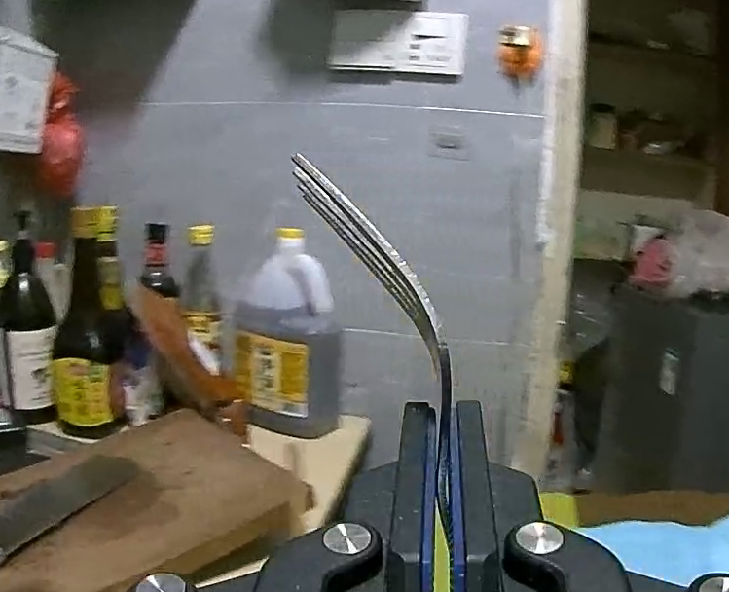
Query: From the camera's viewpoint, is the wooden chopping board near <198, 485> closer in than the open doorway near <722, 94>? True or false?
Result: true
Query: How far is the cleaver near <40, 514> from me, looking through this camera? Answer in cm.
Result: approx. 44.5 centimeters
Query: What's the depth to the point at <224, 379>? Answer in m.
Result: approx. 0.696 meters
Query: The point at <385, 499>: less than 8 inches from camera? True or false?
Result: true
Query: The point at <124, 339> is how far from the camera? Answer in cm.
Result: approx. 69.2 centimeters
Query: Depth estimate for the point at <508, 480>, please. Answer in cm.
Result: approx. 9.4 centimeters
